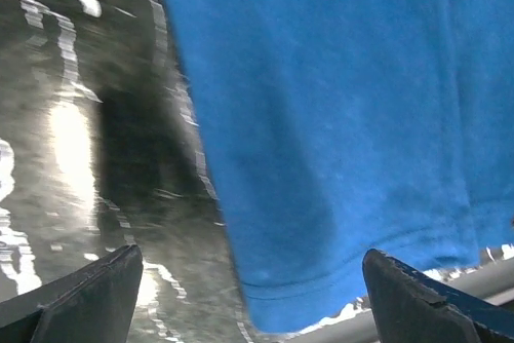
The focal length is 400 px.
Prompt: Is the blue cloth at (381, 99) still farther away than 100mm along the line the tool tip is pointing? (Y/N)
Response: N

Prompt: Need the left-right offset of the blue cloth wrt the fingertips. Give it in mm.
Response: Right 55mm

